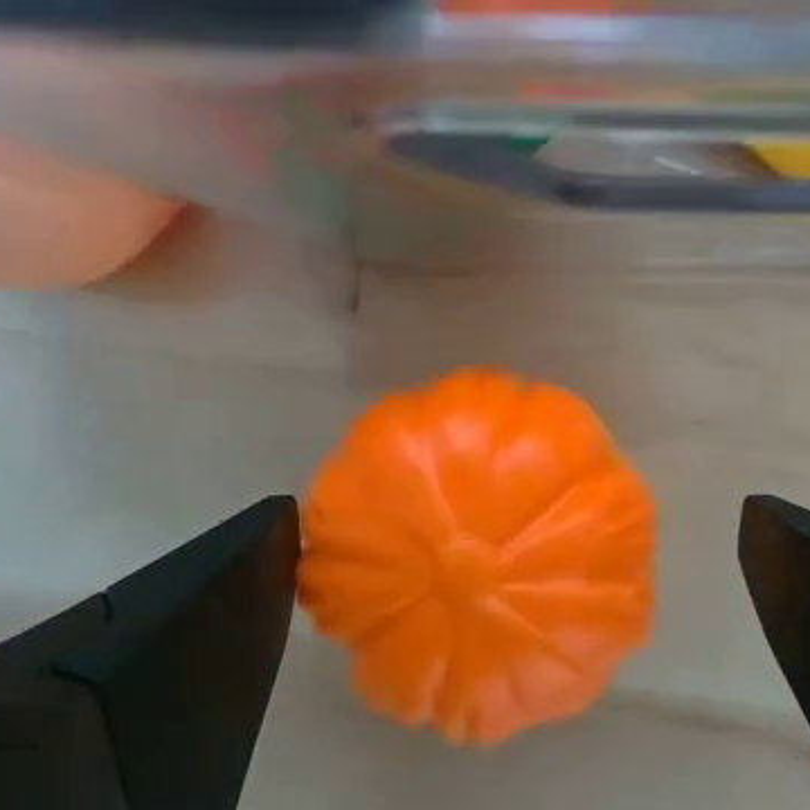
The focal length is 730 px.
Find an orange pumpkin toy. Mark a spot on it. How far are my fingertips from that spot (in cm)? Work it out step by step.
Where the fingertips would meet: at (543, 529), depth: about 10.9 cm
Orange pumpkin toy: at (475, 552), depth: about 9.4 cm
Ahead = object depth - fingertip depth = 9.4 - 10.9 = -1.5 cm
Right of the fingertips: about -1.0 cm
Down from the fingertips: about 0.0 cm
Distance = sqrt(ahead^2 + right^2 + down^2) = sqrt((-1.5)^2 + (-1.0)^2 + 0.0^2) = 1.8 cm
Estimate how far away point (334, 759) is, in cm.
12.9
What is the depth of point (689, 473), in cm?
12.5
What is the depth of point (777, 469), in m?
0.12
